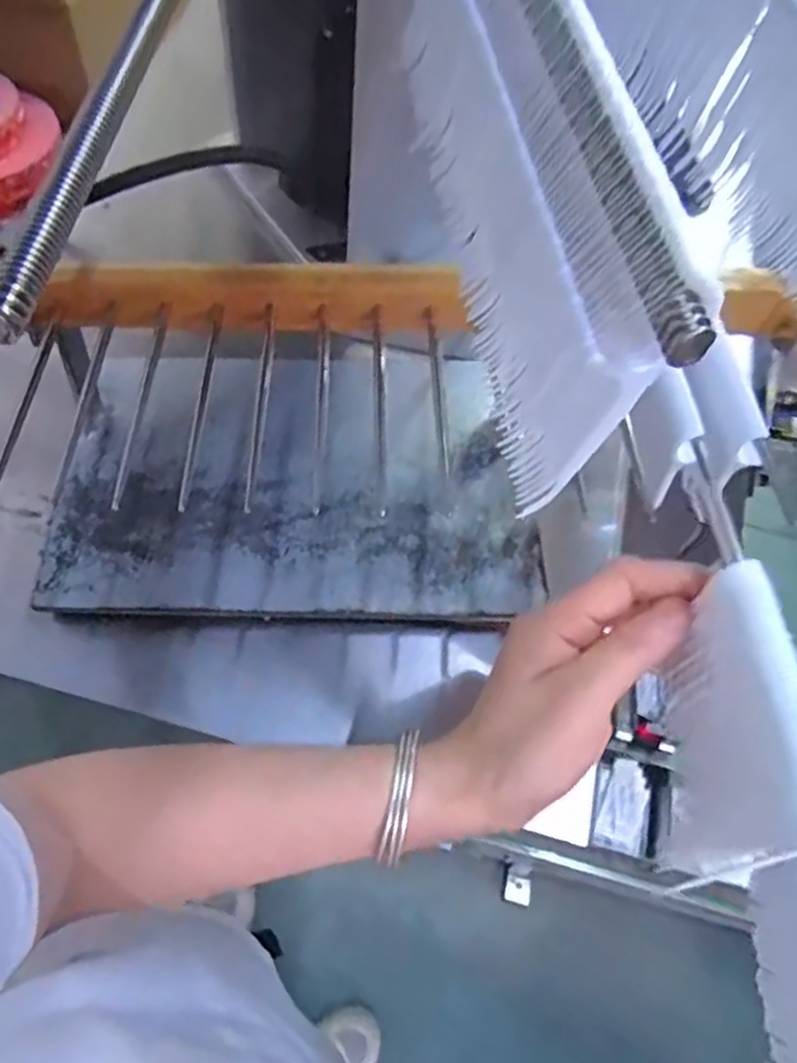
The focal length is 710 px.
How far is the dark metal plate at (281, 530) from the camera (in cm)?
45.2
